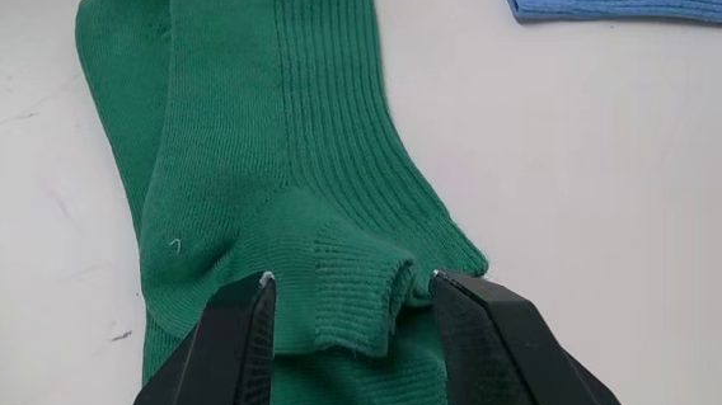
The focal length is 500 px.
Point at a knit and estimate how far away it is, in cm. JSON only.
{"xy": [231, 64], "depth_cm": 17.4}
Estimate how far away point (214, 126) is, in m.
0.160
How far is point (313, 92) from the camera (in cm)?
17.2
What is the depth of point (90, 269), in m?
0.153
